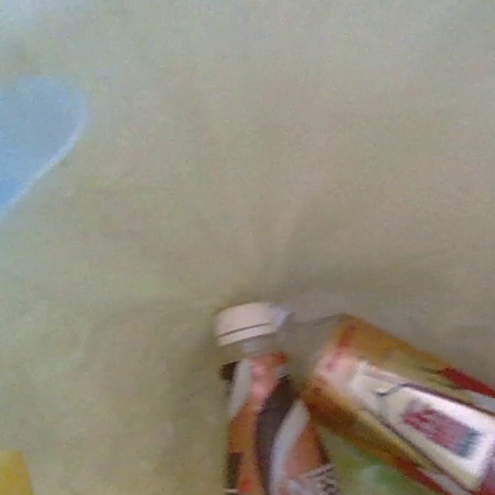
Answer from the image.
Prompt: To get to the yellow-labelled orange bottle, does the ribbed white cap near [248, 320] need to travel up or down in the frame?
Response: down

Prompt: Which direction should the gripper move sideways to give the ribbed white cap near [248, 320] a wide berth?
Response: right

